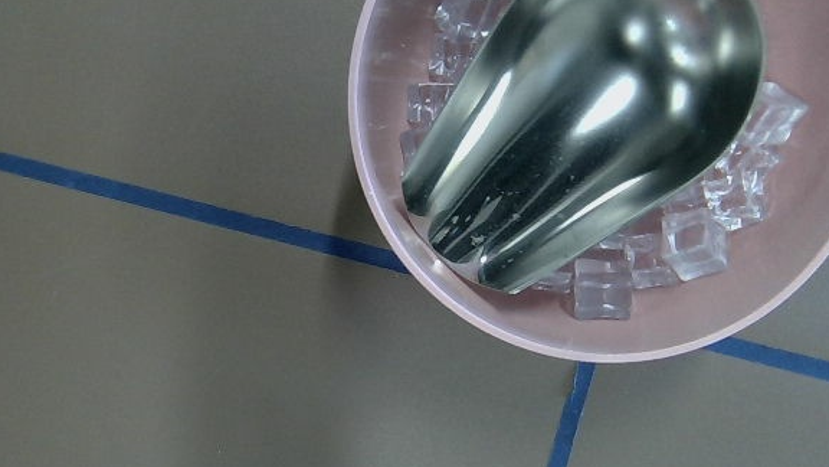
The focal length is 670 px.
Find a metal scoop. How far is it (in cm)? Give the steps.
Location: (612, 84)
Edges: (509, 8), (652, 207)
Size in the image = sqrt((652 - 509)**2 + (207 - 8)**2) = 245 px
Actual size ~ 9.6 cm
Distance from the camera = focal length * actual size / size in the image = 670 * 9.6 / 245 = 26.3 cm
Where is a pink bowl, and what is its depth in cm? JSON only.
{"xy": [777, 252], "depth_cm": 27.8}
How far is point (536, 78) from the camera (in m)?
0.26
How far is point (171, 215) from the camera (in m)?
0.36
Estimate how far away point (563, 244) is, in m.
0.28
